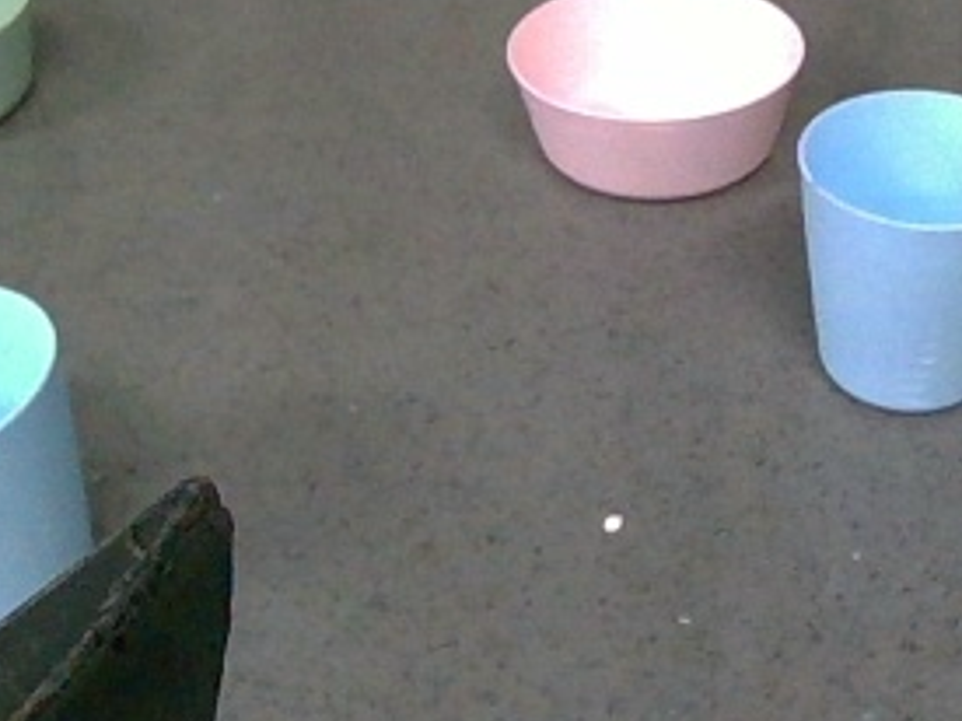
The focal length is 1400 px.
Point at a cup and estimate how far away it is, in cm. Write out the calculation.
Pixel: (921, 180)
Endpoints: (852, 395), (947, 95)
Span in the image = √((947 - 852)² + (395 - 95)²) = 315 px
Actual span ≈ 10.2 cm
Distance = focal length · actual span / span in the image = 1400 · 10.2 / 315 = 45.3 cm
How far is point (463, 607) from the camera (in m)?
0.38
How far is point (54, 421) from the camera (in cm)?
35.0
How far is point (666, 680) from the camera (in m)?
0.36
